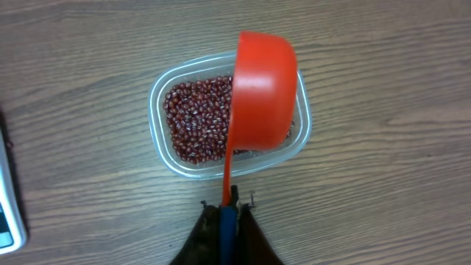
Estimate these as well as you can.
Prompt: Which way to the white scale at x=12, y=227 from the tool tip, left or right?
Response: left

Prompt: wrist view, fingers at the white scale at x=12, y=227, up or down?
Response: down

Prompt: distance camera the white scale at x=12, y=227
Give it in inches. Roughly is fine. Leave out the unit.
Response: 10

